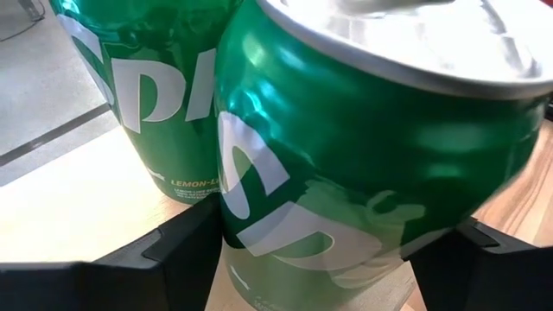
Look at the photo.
**Taking depth into account, what's the distance between the spot at pixel 521,180 and the green can at pixel 363,164?
a) 24.5 cm
b) 42.4 cm**
b

**Tell me the distance between the camera and the green can at pixel 363,164.
a) 5.5 cm
b) 3.6 cm
c) 2.4 cm
d) 1.6 cm**
a

**Next: depth of the spot at pixel 86,77 minus depth of the spot at pixel 159,103.
a) 395.1 cm
b) 161.5 cm
c) 252.6 cm**
b

**Taking the spot at pixel 139,230 as the closer one, how much farther is the spot at pixel 521,180?
a) 45.8 cm
b) 21.0 cm**
b

